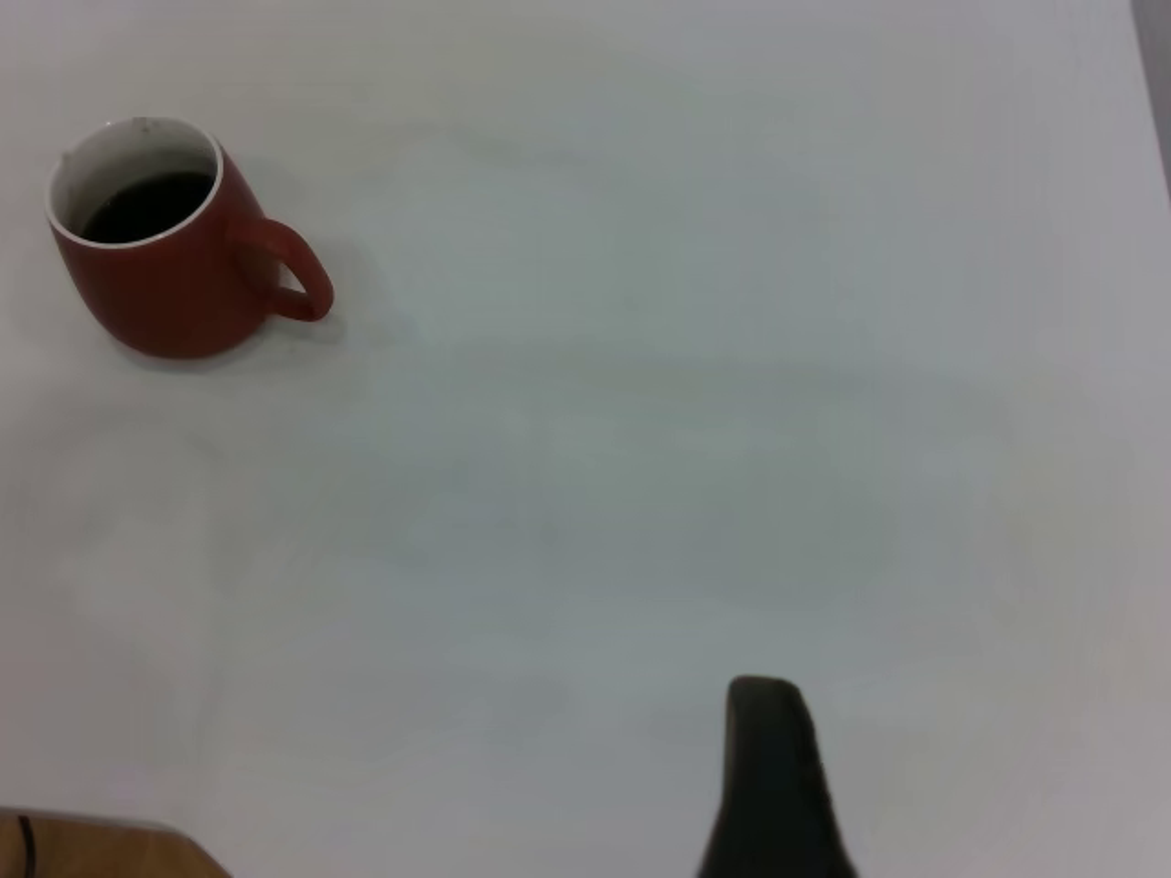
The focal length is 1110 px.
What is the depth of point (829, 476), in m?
0.539
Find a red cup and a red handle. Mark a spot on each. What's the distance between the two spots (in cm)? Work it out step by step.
Red cup: pixel (180, 293), depth ≈ 52.1 cm
Red handle: pixel (269, 236), depth ≈ 51.5 cm
Gap across the image ≈ 5.0 cm
Depth gap = 52.1 − 51.5 = 0.6 cm
Straight-line distance = √(gap across the image² + depth gap²) = √(5.0² + 0.6²) = 5.0 cm
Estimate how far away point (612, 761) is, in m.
0.475
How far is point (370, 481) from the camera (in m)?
0.539
